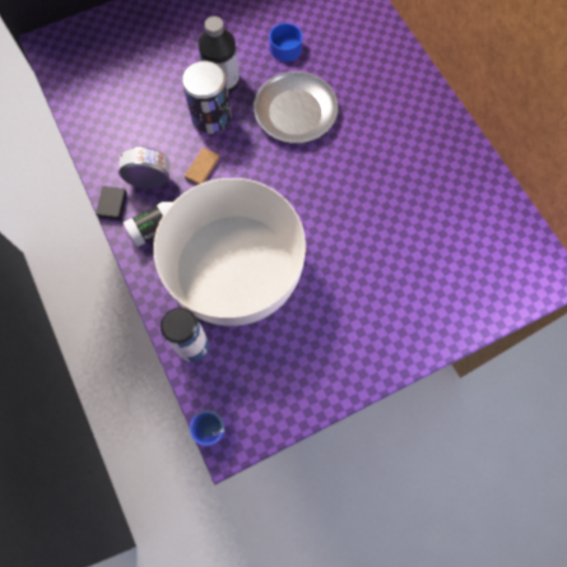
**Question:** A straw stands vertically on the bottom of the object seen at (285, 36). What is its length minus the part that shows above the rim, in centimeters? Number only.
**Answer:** 3.0

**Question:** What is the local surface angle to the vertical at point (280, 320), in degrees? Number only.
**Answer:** 90

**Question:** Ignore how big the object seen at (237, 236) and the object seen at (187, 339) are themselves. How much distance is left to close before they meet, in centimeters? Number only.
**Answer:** 0.7

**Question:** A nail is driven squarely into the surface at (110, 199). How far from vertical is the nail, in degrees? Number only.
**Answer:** 0

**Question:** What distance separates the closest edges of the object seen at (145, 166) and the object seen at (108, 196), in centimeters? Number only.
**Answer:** 1.0

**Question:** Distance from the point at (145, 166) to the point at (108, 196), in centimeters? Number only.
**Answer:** 10.1

